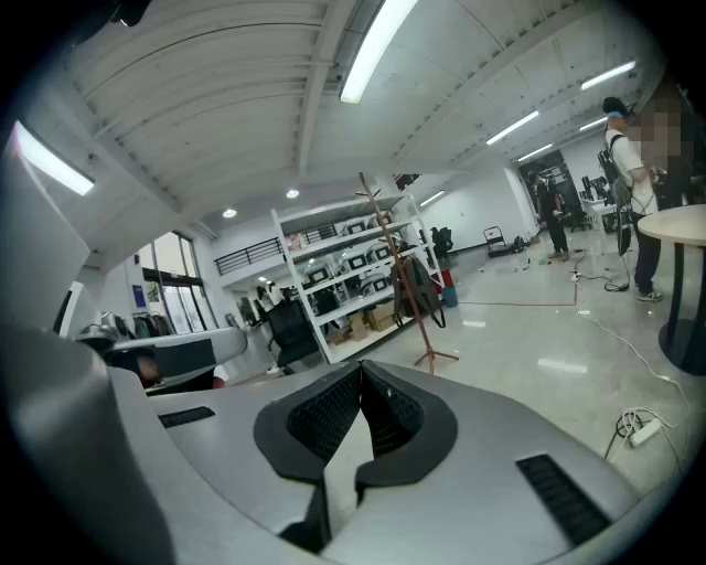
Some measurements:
Need the closer of pixel [354, 262] and pixel [406, 364] to the camera. Pixel [406, 364]
How far is pixel [391, 212] from me, looking through this camera? Don't use digits. Two hundred seventy-five centimetres
Measure how much further back pixel [257, 253] is relative to pixel [303, 181]. Don't use digits. Three hundred eighty-eight centimetres
Give me the range from the camera to pixel [480, 178]. Don't use digits. Three hundred seventy-nine centimetres
